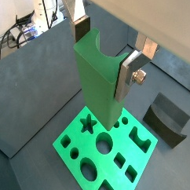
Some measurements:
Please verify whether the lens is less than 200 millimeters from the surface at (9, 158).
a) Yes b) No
b

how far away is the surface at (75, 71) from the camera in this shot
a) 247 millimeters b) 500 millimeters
b

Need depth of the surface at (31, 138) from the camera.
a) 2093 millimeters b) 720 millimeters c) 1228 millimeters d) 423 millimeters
d

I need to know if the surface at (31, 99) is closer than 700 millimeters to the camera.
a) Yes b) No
a

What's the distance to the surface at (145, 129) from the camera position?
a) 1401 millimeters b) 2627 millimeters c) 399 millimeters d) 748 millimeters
c

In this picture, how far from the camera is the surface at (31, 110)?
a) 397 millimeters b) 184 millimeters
a

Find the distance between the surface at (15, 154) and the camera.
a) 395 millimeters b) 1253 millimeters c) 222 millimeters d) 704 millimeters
a

